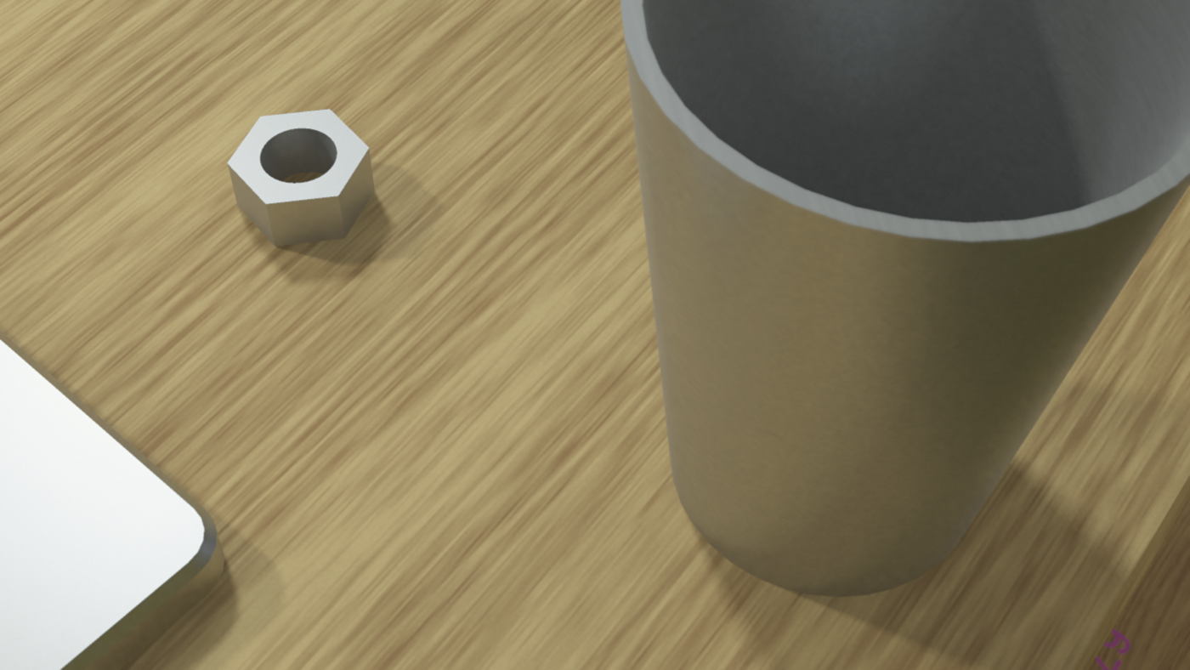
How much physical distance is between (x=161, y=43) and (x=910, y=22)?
191 millimetres

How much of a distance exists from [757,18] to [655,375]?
85 millimetres

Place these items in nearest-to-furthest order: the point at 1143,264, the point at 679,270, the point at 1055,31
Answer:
1. the point at 679,270
2. the point at 1055,31
3. the point at 1143,264

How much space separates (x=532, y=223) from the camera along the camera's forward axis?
13.69 inches

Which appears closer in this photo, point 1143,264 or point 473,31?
point 1143,264

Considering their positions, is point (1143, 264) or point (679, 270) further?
point (1143, 264)

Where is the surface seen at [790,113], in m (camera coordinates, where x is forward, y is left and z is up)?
(0.282, -0.034, 0.039)

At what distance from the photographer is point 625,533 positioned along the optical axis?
0.30 metres

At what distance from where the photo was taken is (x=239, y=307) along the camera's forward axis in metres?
0.33

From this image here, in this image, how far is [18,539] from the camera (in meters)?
0.28

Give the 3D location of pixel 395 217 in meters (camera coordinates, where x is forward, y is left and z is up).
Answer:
(0.348, 0.043, 0.025)

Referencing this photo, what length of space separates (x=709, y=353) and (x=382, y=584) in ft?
0.28

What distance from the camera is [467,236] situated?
0.34m

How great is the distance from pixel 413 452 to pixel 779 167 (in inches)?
3.49

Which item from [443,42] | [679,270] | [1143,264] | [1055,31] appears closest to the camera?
[679,270]

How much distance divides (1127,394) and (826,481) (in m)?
0.10

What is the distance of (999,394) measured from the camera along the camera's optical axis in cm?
23.4

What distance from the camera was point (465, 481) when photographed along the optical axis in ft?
1.01

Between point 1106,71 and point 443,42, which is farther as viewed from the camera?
point 443,42

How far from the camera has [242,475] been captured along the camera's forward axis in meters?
0.31

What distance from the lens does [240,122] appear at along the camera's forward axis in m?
0.36

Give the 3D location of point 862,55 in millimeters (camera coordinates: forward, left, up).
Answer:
(276, -46, 48)

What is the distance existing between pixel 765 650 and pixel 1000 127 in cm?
10.0
